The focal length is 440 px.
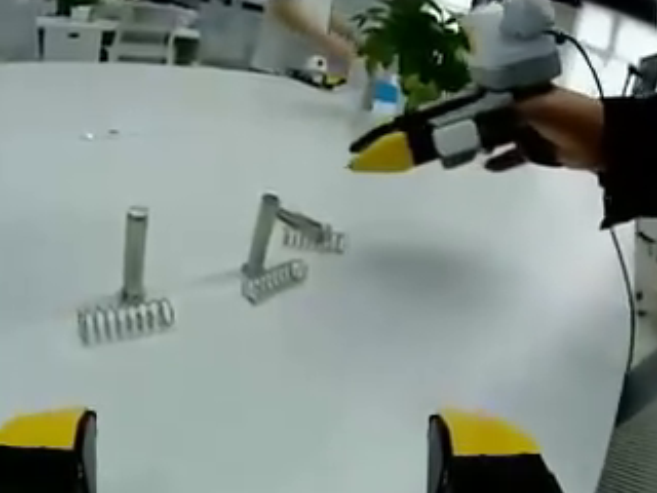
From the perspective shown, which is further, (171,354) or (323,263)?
(323,263)

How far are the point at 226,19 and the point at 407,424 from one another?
2.535 meters

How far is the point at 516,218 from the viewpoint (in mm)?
613

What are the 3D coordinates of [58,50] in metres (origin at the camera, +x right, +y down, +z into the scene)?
(-1.699, -1.247, 2.175)

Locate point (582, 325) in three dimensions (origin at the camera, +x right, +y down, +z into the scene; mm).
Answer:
(248, 79, 366)

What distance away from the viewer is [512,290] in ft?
1.282

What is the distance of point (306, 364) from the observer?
23.5 centimetres

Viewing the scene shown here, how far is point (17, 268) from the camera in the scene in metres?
0.219

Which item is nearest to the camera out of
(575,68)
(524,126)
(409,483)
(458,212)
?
(409,483)

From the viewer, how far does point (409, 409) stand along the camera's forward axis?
223 mm

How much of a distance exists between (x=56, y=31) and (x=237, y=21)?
119.9 centimetres

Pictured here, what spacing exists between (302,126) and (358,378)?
1.989ft

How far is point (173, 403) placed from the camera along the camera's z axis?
0.600 ft

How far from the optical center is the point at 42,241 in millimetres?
251

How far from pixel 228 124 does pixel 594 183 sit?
4.238 ft

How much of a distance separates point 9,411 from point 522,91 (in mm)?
367

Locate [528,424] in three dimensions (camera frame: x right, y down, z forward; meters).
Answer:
(0.126, 0.110, 0.233)

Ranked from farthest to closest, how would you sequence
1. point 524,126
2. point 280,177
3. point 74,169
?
point 280,177, point 74,169, point 524,126

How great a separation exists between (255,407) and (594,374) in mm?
274

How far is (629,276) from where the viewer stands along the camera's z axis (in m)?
0.542

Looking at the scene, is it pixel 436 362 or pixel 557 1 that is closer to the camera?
pixel 436 362

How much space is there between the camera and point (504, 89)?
0.287m

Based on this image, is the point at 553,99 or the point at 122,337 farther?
the point at 553,99
